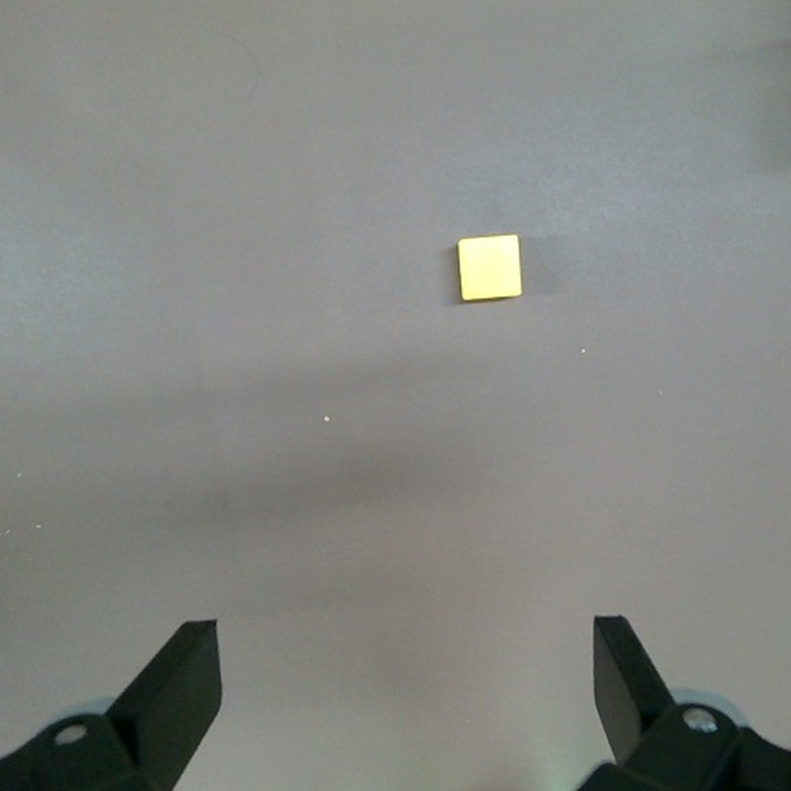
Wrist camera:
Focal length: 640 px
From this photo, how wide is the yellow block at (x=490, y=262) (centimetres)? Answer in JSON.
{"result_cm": 4.9}

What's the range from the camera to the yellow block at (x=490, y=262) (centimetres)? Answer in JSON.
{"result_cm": 52.6}

